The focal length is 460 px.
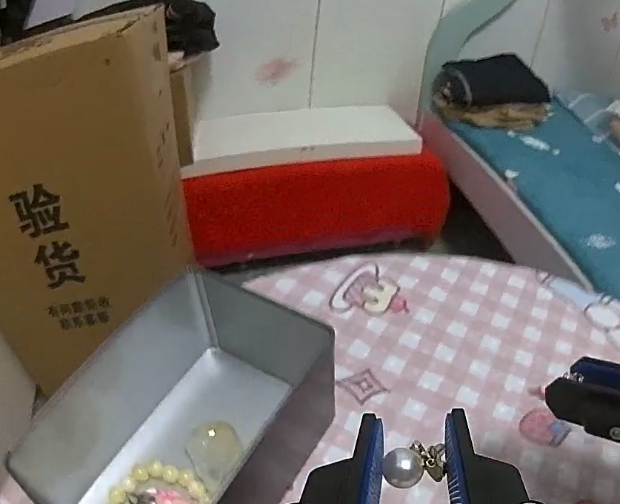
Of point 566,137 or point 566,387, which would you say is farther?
point 566,137

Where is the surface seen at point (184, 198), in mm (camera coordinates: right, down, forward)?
(-325, -142, 1149)

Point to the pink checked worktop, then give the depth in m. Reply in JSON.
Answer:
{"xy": [478, 347], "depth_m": 0.279}

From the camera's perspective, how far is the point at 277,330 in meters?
0.232

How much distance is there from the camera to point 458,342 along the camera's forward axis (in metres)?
0.283

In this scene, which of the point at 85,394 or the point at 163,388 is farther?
the point at 163,388

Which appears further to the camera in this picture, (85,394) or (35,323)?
(35,323)

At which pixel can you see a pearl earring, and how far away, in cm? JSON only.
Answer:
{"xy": [402, 467], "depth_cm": 11.4}

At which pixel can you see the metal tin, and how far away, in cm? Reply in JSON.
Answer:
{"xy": [239, 362], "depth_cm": 27.6}

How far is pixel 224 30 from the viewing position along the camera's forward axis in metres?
1.264

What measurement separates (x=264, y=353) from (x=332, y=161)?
1.030 meters

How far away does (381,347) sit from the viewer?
0.926 feet

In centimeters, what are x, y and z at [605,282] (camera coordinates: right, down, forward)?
(56.4, 4.4, 75.1)

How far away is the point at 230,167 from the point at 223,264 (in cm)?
32.6

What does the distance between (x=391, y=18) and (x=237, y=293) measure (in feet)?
4.471

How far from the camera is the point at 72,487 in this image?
194 mm

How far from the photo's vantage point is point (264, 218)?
126.5 centimetres

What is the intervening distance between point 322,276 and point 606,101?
65.16 inches

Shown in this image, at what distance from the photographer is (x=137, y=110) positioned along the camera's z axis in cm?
67.8

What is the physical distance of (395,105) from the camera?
151.7 cm

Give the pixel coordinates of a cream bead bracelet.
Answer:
(150, 499)
